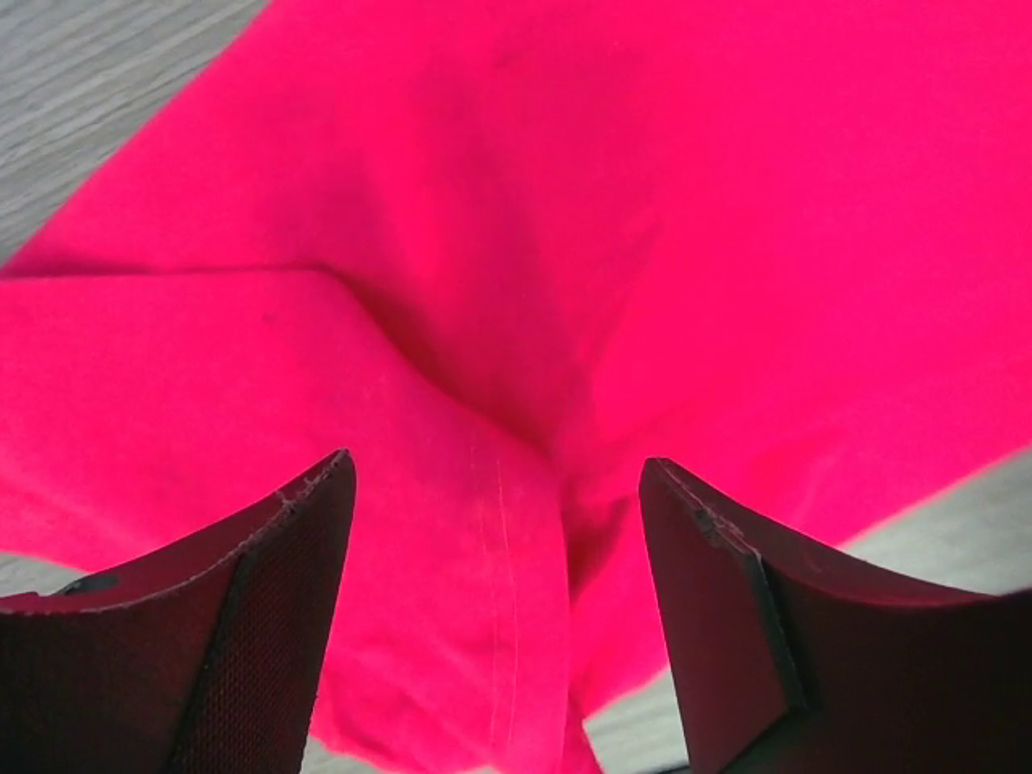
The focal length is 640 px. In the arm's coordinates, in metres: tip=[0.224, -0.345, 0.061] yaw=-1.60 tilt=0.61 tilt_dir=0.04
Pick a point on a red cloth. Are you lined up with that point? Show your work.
Red cloth: pixel (503, 249)
Where the gripper would land if lowered straight down: (511, 409)
Gap right in the picture ≈ -0.002 m
Gap up in the picture ≈ 0.049 m
Picture right, in the arm's axes = (cos(yaw), sin(yaw)) = (cos(-1.60), sin(-1.60)) = (-0.029, -1.000)
Picture up, in the arm's axes = (-sin(yaw), cos(yaw)) = (1.000, -0.029)
Move = gap right * picture right + gap up * picture up = -0.002 * (-0.029, -1.000) + 0.049 * (1.000, -0.029) = (0.049, 0.001) m
Goal = tip + move = (0.224, -0.345) + (0.049, 0.001) = (0.273, -0.344) m
Length of the move = sqrt(0.049^2 + 0.001^2) = 0.049 m
Lined up (within 0.02 m)? 0.049 >= 0.02, so no
